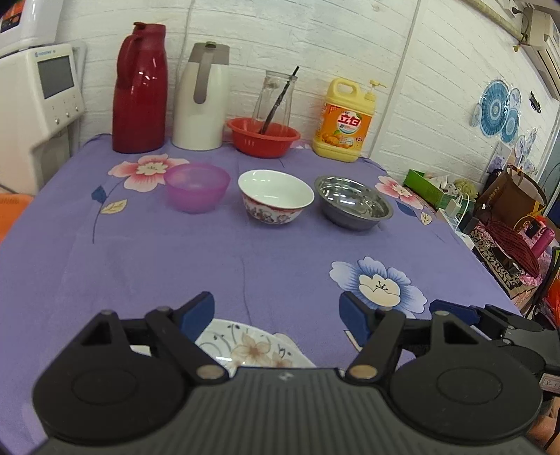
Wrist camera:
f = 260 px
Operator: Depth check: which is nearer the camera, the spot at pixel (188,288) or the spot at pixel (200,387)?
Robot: the spot at pixel (200,387)
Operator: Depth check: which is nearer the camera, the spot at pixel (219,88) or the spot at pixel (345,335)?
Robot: the spot at pixel (345,335)
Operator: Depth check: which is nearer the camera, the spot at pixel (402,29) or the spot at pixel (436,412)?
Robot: the spot at pixel (436,412)
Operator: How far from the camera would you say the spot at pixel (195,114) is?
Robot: 503 mm
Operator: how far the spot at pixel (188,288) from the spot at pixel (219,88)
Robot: 448 mm
